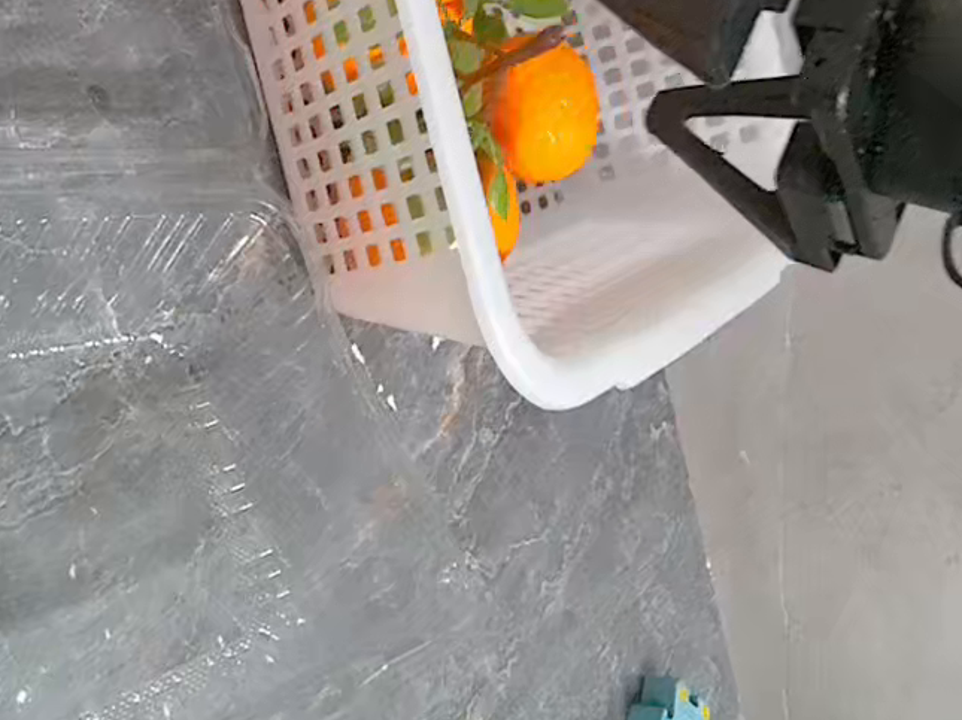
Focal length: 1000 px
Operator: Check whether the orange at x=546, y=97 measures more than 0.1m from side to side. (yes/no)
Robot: No
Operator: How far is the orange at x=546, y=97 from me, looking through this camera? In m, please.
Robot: 0.359m
